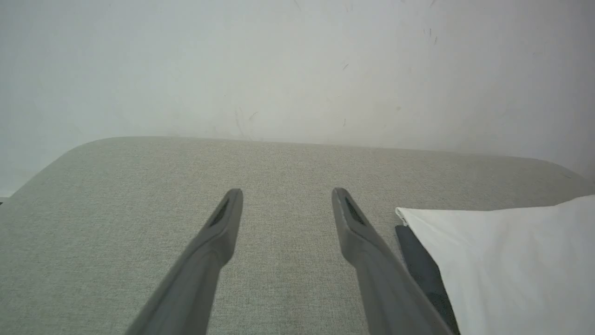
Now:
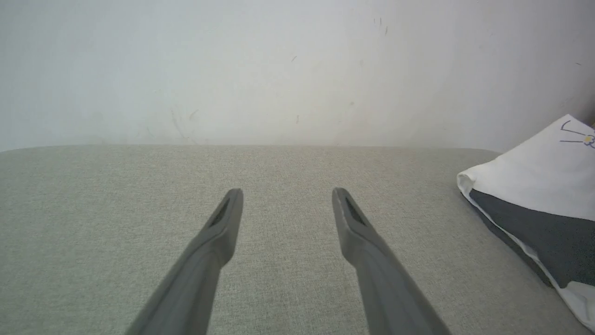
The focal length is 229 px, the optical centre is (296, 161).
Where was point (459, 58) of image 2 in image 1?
[505, 69]
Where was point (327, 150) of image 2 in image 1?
[367, 153]
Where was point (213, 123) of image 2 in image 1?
[261, 127]
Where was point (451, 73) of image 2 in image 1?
[497, 83]
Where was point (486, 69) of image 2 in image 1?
[536, 79]
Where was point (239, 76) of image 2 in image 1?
[287, 84]
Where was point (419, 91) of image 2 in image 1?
[463, 101]
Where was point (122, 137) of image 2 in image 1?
[184, 136]
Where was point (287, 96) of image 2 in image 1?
[329, 103]
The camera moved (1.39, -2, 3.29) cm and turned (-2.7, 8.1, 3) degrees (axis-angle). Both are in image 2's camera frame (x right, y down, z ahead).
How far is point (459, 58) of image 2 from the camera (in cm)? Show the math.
In image 1: (505, 69)
Lens distortion: too large to triangulate
Depth by eye ~ 51.7 cm
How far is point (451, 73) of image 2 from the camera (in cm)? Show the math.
In image 1: (497, 83)
Lens distortion: too large to triangulate
Depth by eye ~ 53.7 cm
